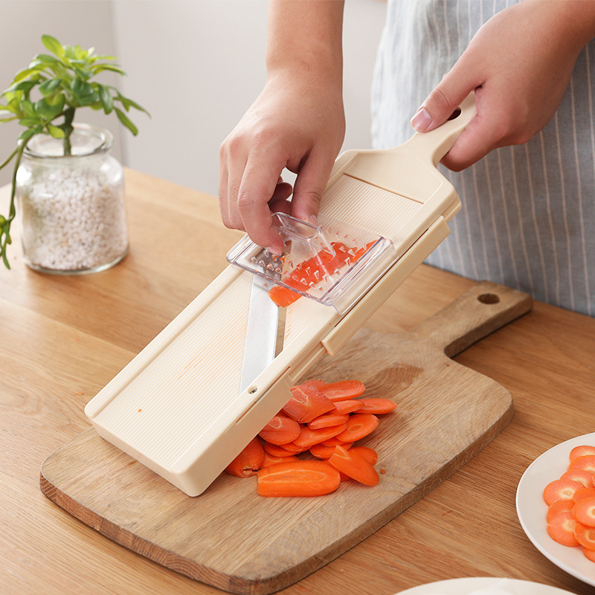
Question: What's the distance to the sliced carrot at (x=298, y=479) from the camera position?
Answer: It's roughly 680 mm from the lens.

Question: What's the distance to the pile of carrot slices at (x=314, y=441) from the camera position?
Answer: It's roughly 706 mm from the lens.

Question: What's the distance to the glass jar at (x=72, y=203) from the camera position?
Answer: It's roughly 881 mm from the lens.

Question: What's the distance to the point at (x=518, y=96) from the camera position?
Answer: It's roughly 754 mm from the lens.

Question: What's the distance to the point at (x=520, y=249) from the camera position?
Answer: It's roughly 929 mm from the lens.

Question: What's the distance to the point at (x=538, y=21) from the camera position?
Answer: It's roughly 752 mm from the lens.

